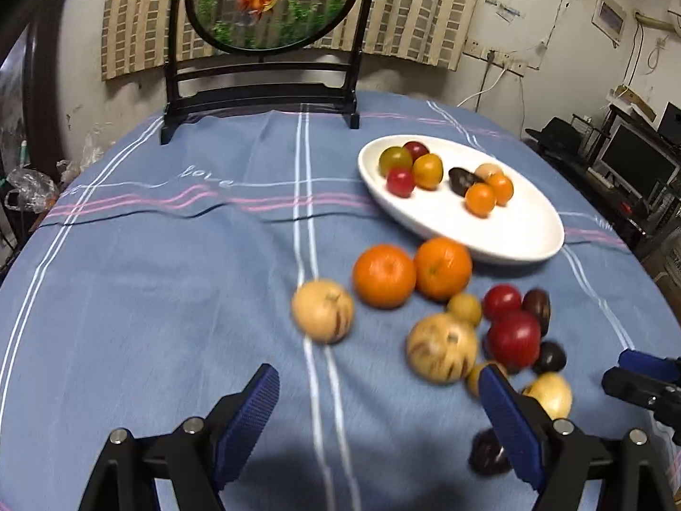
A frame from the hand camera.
What distance is there between the pale yellow fruit at pixel (320, 306) and the white plate at pixel (524, 231)?
10.7 inches
Compute the depth of the pale yellow fruit at pixel (320, 306) in camera coordinates.
Around 6.6 inches.
Width of the pale yellow fruit at pixel (320, 306) please.
About 1.6 inches.
What is the true 3D distance from the small red fruit at pixel (400, 182) to the black stand at pixel (320, 98)?
Estimated: 12.6 inches.
